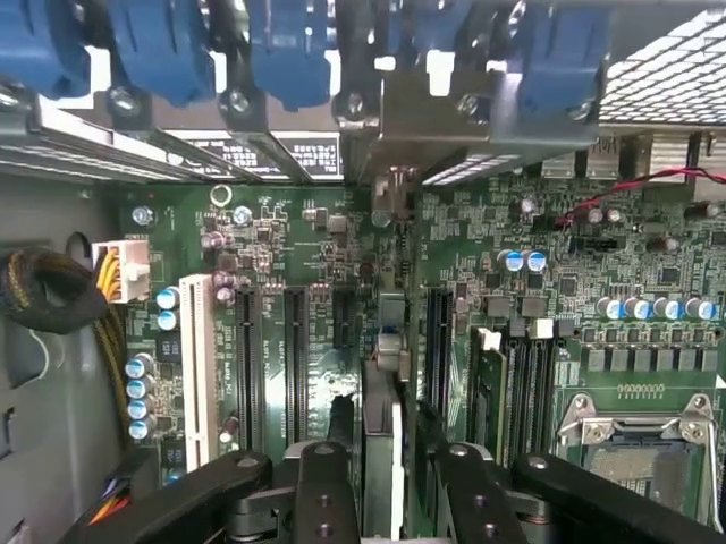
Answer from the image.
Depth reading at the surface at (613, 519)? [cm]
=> about 7.9 cm
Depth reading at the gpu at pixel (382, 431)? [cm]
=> about 12.8 cm
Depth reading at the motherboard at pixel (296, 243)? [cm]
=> about 19.0 cm
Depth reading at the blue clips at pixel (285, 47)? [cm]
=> about 6.5 cm
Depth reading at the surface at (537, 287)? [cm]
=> about 19.4 cm
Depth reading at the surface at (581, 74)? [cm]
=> about 6.8 cm
